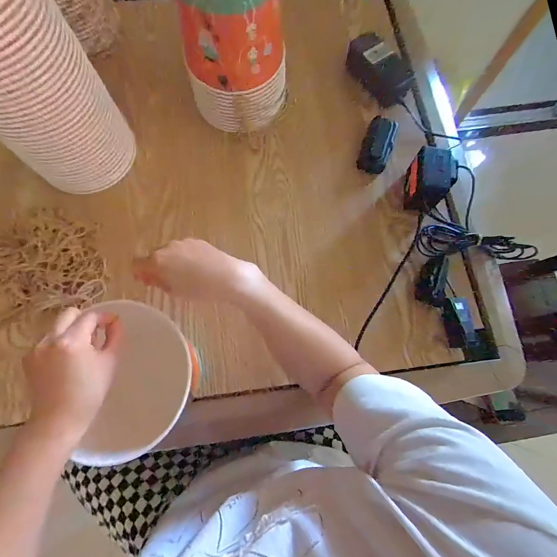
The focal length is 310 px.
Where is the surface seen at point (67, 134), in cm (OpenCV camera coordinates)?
(-30.7, -21.0, 45.9)

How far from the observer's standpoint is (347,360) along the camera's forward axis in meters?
0.383

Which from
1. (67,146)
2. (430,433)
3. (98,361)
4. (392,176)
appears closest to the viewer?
(430,433)

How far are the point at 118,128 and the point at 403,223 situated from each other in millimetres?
482

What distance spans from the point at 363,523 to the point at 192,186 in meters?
0.503

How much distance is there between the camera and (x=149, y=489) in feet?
1.747

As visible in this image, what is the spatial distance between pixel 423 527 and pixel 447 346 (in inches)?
12.71

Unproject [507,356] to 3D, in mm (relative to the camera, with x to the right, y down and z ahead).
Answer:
(349, 119, 479)

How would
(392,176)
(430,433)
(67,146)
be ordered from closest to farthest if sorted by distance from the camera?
(430,433) < (67,146) < (392,176)

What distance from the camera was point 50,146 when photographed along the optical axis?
45.1 cm

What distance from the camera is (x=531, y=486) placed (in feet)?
0.669

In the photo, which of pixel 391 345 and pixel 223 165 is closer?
pixel 391 345

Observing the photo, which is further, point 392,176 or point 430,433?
point 392,176

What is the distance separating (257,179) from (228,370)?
0.323 m

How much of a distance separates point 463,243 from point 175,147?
0.520 meters

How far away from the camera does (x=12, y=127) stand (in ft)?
1.345

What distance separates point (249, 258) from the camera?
1.695 feet

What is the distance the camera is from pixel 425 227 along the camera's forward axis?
513mm

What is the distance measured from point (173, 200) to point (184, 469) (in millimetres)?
475

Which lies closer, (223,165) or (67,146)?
(67,146)

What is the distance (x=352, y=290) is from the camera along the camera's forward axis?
0.493 m

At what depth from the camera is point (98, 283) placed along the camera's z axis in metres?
0.480

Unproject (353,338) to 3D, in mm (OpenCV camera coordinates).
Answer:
(112, 91, 472)
